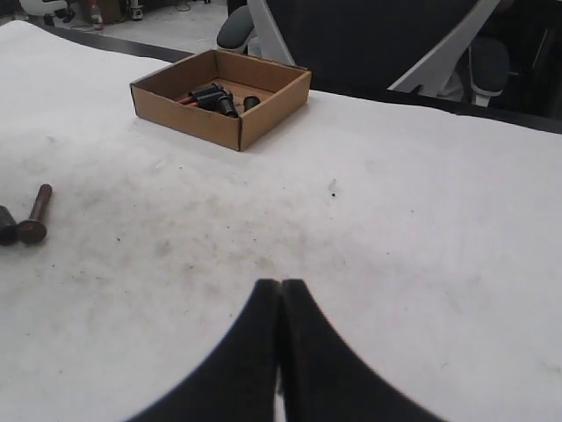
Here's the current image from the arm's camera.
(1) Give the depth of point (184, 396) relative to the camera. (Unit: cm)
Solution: roughly 6.6 cm
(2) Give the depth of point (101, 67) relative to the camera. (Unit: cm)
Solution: roughly 62.8 cm
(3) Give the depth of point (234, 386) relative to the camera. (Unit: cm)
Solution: roughly 6.8 cm
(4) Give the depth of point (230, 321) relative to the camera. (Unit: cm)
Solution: roughly 28.2 cm
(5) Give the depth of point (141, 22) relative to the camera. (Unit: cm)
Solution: roughly 333.5 cm
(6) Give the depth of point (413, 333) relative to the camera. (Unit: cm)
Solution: roughly 28.0 cm
